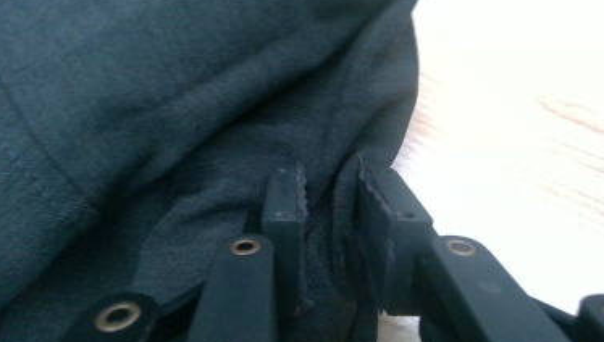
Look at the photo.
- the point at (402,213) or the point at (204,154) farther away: point at (204,154)
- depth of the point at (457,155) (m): 0.12
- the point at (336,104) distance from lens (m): 0.10
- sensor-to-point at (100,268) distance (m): 0.09
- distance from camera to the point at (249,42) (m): 0.09
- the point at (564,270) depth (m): 0.10
